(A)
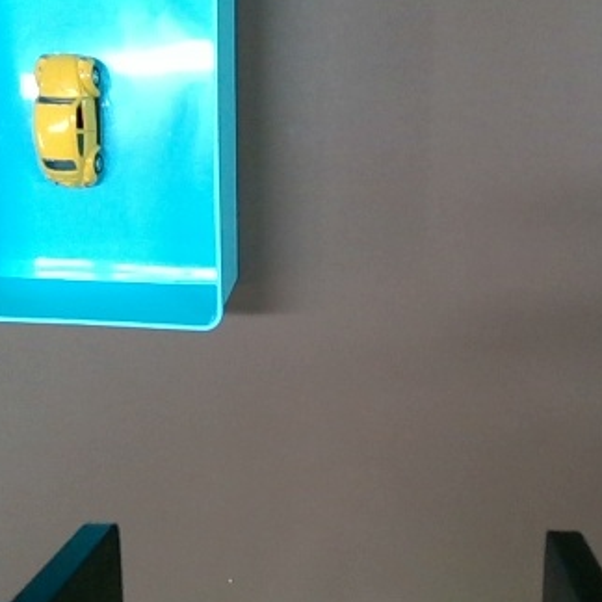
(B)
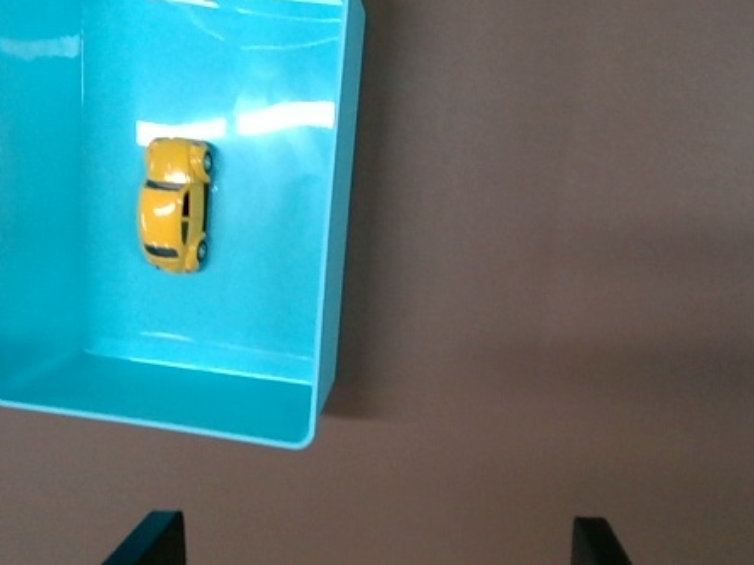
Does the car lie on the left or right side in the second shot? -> left
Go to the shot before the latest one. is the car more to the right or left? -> left
